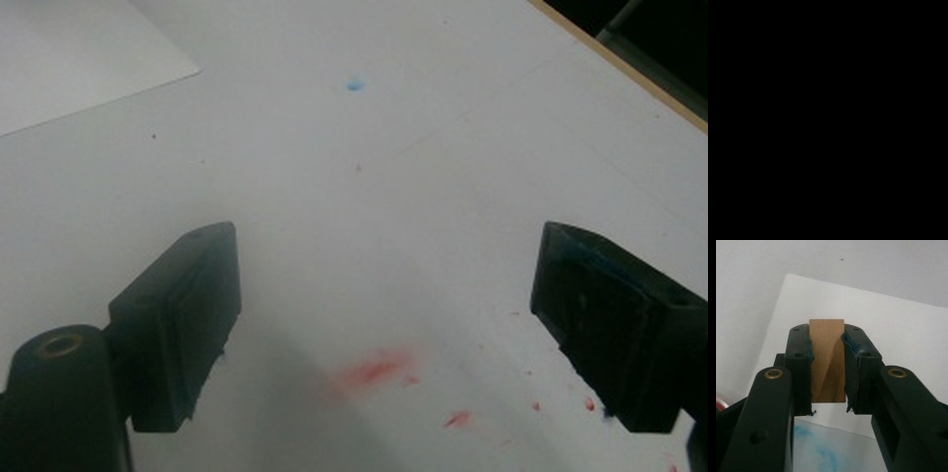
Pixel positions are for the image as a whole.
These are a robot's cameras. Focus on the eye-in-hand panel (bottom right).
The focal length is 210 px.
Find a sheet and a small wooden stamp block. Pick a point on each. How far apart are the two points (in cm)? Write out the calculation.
Sheet: pixel (900, 347), depth ~ 15.1 cm
Small wooden stamp block: pixel (828, 358), depth ~ 9.8 cm
Gap in the image plane ~ 5.6 cm
Depth gap = 15.1 - 9.8 = 5.3 cm
Distance = sqrt(gap in the image plane**2 + depth gap**2) = sqrt(5.6**2 + 5.3**2) = 7.7 cm
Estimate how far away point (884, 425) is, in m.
0.077
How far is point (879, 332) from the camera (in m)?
0.155
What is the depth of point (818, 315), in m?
0.160
